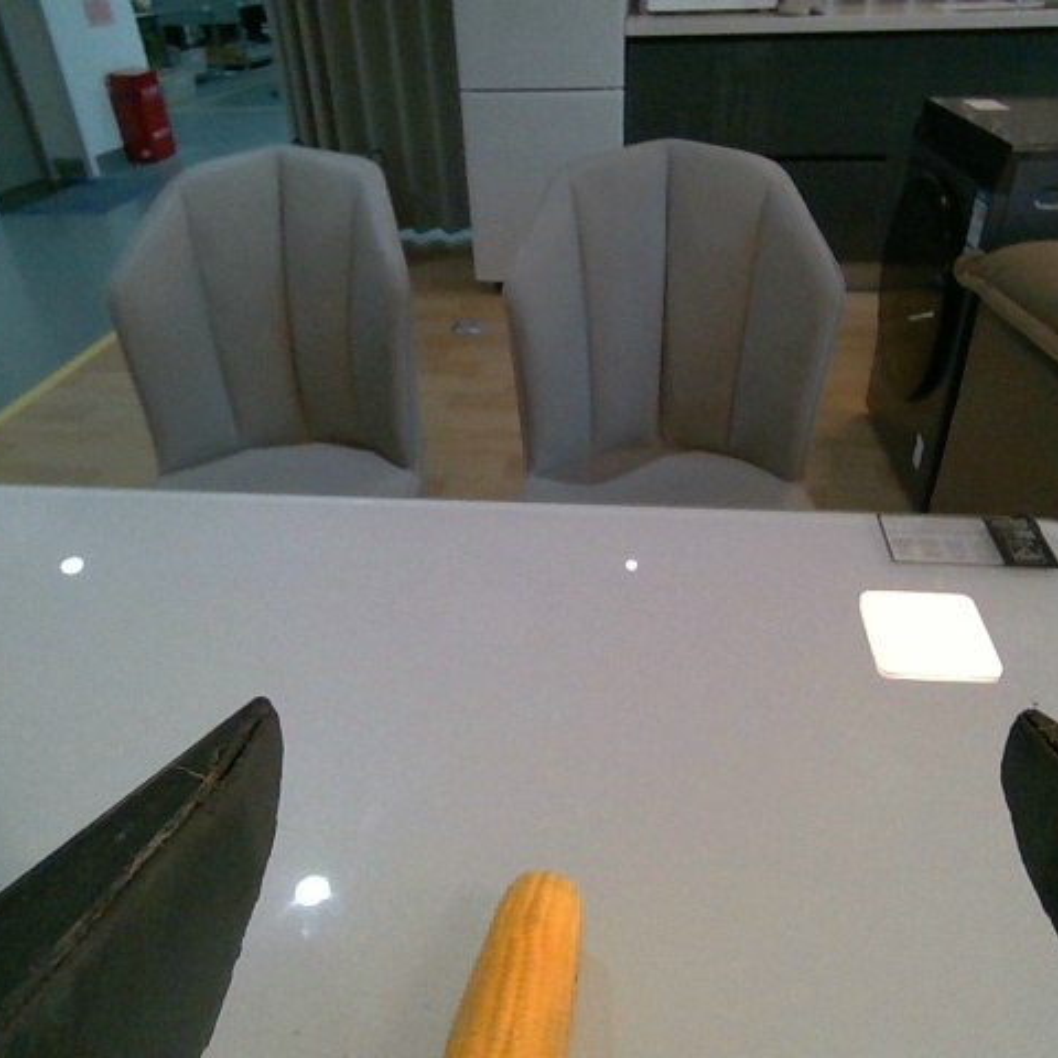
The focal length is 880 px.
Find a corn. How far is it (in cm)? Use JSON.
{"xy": [516, 966], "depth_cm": 37.5}
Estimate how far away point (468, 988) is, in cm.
37.5
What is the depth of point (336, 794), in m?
0.529
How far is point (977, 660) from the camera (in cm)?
63.4
